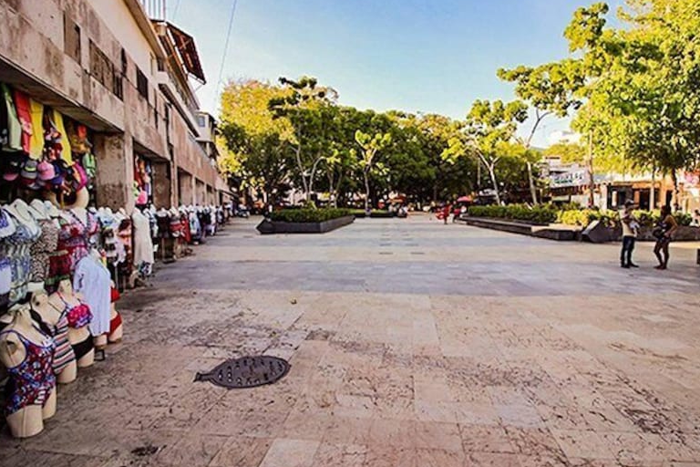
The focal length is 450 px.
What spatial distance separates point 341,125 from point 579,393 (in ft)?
103

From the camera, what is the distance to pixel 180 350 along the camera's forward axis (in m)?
4.45

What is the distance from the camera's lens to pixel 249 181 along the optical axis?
137 feet

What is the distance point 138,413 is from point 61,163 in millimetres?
3845

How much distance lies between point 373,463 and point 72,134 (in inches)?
249

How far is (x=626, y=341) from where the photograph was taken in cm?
474

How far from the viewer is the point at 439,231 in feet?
74.5

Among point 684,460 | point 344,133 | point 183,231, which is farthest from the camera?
point 344,133

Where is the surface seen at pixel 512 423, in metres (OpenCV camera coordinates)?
(1.09, 1.27, 2.98)

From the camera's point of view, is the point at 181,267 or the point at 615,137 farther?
the point at 615,137

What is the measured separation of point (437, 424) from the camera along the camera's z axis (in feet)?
9.77

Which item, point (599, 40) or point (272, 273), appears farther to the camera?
point (599, 40)

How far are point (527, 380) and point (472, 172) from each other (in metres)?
48.5

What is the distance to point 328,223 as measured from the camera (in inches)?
885

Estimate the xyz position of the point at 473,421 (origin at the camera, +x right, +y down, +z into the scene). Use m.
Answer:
(0.83, 1.27, 3.01)

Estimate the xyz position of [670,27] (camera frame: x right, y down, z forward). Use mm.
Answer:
(12021, -7714, 16749)

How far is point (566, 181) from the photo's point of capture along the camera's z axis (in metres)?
38.4

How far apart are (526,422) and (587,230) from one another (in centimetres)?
1475

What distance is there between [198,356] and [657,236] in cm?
1009

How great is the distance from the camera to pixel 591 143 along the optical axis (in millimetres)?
18438

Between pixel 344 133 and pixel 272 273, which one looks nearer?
pixel 272 273

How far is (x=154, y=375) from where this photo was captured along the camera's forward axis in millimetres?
3828

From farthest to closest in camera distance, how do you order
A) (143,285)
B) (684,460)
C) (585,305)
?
(143,285) → (585,305) → (684,460)
